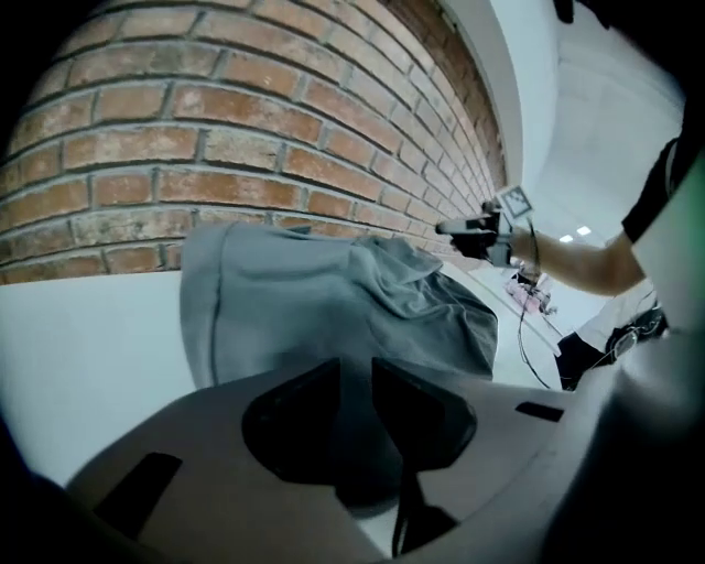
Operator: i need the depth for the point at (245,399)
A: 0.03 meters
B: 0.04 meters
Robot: B: 0.04 meters
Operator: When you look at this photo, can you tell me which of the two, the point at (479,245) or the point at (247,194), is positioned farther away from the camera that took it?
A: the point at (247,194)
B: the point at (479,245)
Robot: B: the point at (479,245)
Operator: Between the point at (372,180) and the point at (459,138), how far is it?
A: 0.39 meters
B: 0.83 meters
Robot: A: 0.39 meters
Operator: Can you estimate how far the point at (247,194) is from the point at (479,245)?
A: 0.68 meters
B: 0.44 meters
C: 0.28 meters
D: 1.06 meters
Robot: B: 0.44 meters
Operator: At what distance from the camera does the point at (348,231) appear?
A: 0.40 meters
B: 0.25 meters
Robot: A: 0.40 meters
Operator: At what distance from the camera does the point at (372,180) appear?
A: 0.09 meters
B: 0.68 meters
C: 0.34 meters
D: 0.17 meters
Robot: C: 0.34 meters
